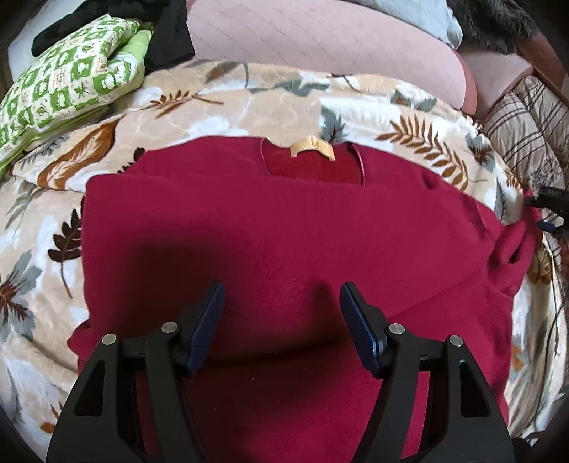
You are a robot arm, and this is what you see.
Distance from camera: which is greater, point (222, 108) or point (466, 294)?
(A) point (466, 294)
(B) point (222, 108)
(B) point (222, 108)
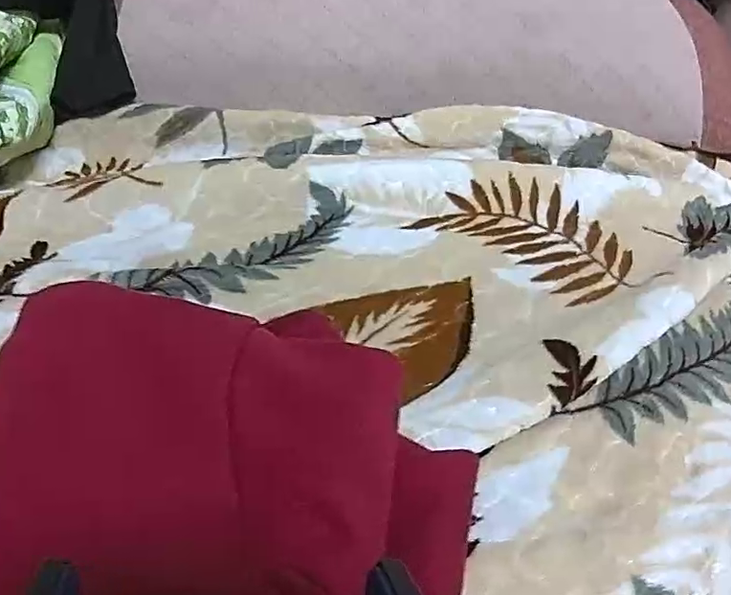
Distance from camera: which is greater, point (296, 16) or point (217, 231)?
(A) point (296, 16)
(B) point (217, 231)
(A) point (296, 16)
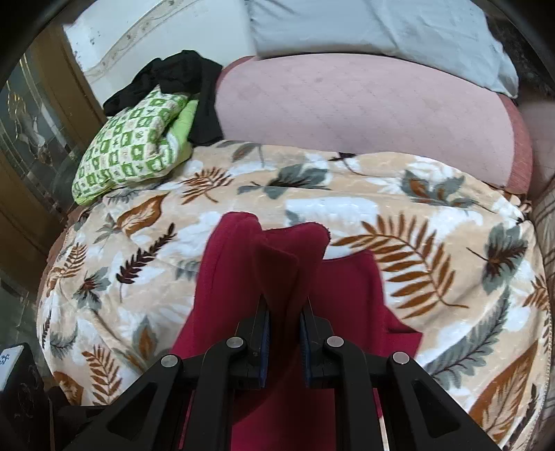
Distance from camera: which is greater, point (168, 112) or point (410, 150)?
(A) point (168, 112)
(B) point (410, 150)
(A) point (168, 112)
